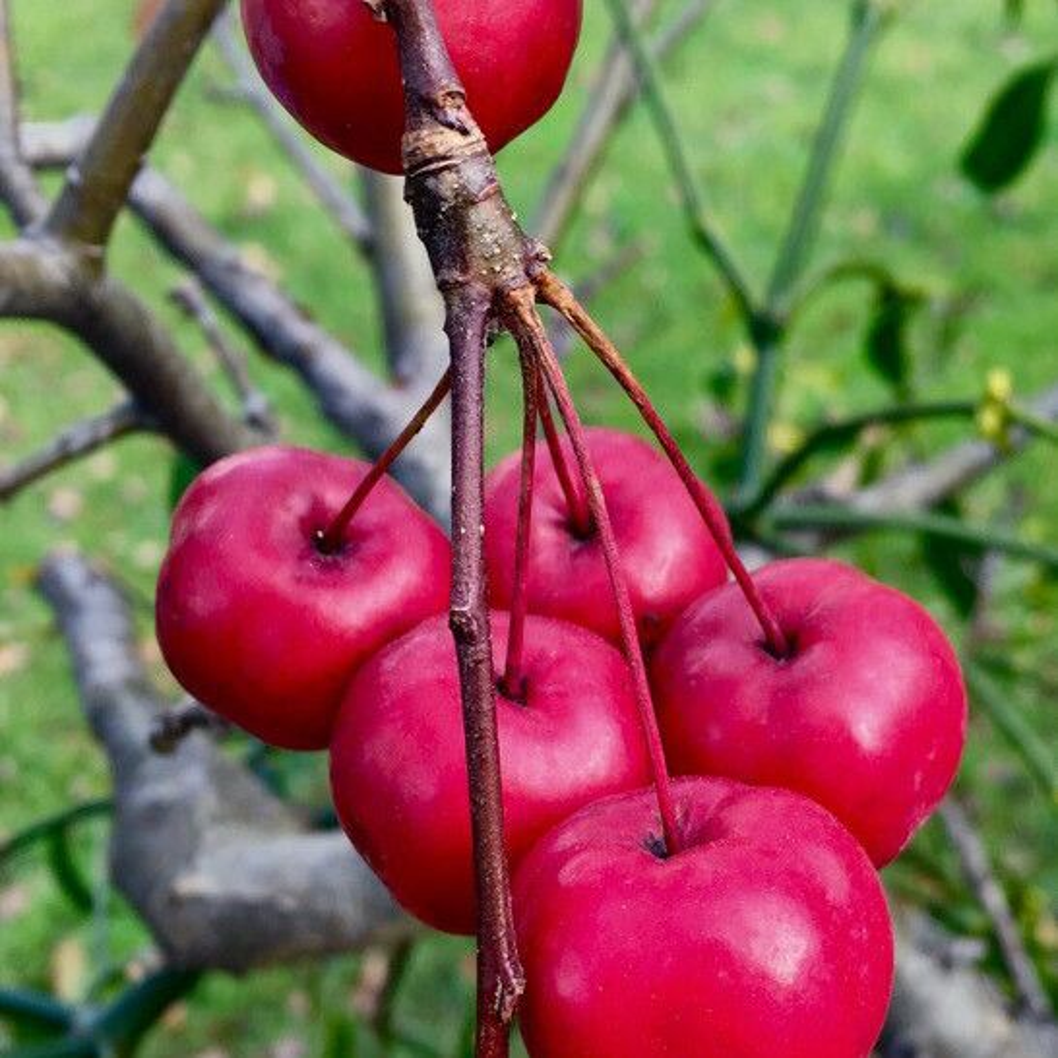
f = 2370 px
- the red crabapple at pixel (433, 758) est. width (cm): 3.0
- the green leaf at pixel (1010, 128) width estimate (cm): 1.2
- distance camera to the red crabapple at pixel (433, 758) (cm): 22.1
- the apple stem at pixel (609, 551) maximum length (cm): 5.0
- longest extent of the crabapple cluster at pixel (582, 739) (cm): 7.6
- depth at the crabapple cluster at pixel (582, 739) (cm): 22.2
- nearest to cam (the apple stem at pixel (609, 551)|the green leaf at pixel (1010, 128)): apple stem
